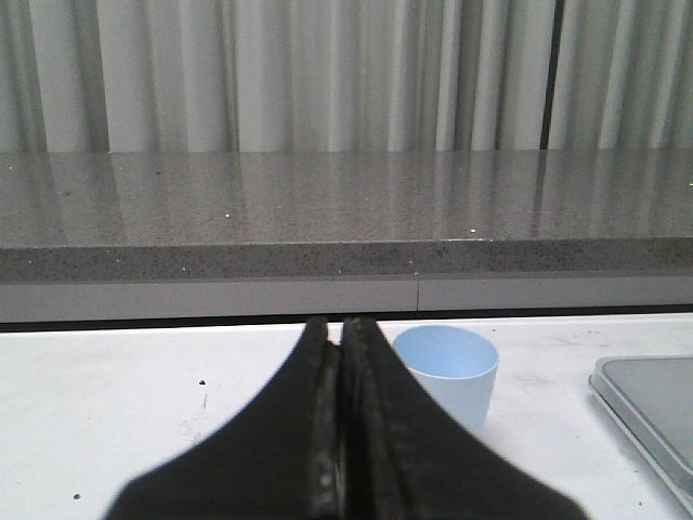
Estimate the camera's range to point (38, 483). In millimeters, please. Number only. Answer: 367
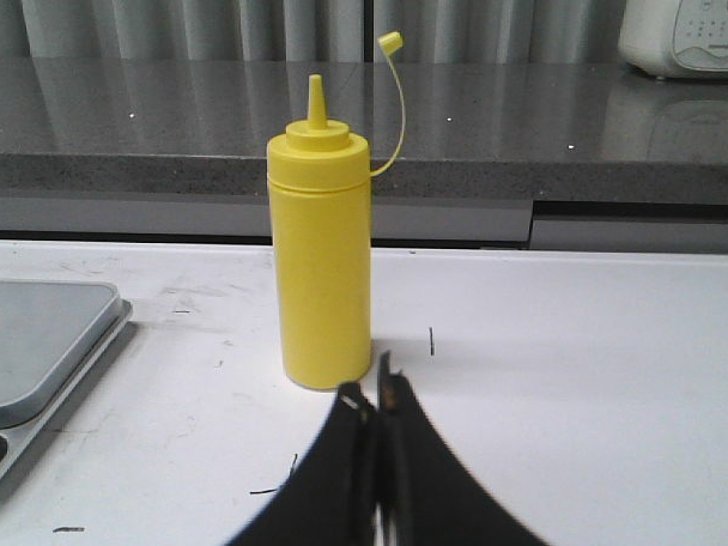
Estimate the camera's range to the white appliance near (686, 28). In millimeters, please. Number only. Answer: 794
